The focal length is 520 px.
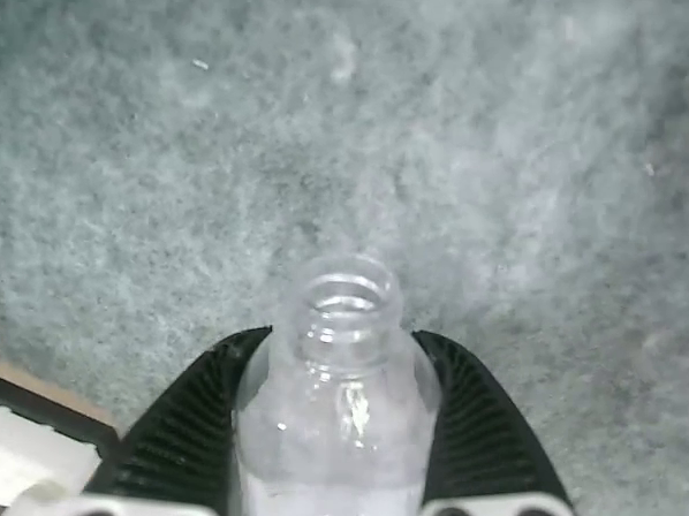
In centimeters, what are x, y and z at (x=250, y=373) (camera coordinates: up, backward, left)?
(-2.5, -11.3, 2.0)

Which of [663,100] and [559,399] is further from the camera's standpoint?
[559,399]

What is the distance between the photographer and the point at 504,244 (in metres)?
0.124

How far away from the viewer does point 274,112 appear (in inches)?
4.50

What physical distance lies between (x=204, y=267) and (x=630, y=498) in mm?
154

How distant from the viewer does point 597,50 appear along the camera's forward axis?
0.323 ft

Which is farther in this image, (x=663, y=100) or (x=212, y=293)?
(x=212, y=293)

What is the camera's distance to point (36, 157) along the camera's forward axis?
0.434 feet

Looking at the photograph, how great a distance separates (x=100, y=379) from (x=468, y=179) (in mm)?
136

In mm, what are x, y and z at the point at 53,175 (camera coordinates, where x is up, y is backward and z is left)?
(21, -134, 73)

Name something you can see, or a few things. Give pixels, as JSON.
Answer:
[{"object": "open bottle", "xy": [334, 377]}]

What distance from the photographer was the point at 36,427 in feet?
0.591

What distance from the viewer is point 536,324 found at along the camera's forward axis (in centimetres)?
13.6

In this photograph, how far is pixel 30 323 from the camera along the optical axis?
167mm

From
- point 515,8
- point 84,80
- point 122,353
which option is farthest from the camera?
point 122,353

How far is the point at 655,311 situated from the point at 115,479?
0.125 m

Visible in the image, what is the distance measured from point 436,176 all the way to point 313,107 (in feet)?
0.101

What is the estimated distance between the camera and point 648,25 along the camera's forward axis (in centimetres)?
9.5
